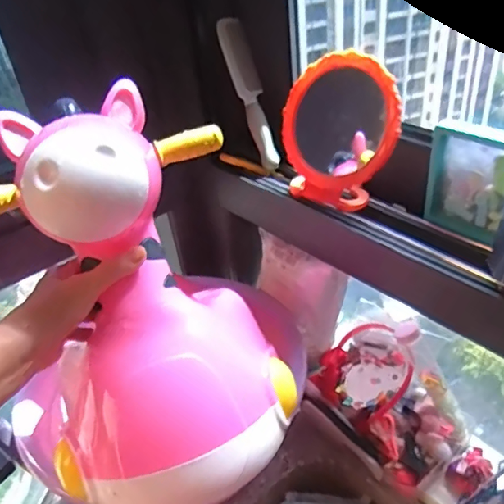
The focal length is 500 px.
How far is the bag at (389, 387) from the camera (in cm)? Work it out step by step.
Opposite edges: (349, 325), (462, 452)
Actual span ≈ 23.4 cm
Span in the image = √((462 - 349)² + (452 - 325)²) = 170 px
Depth = focal length · actual span / span in the image = 500 · 23.4 / 170 = 68.8 cm
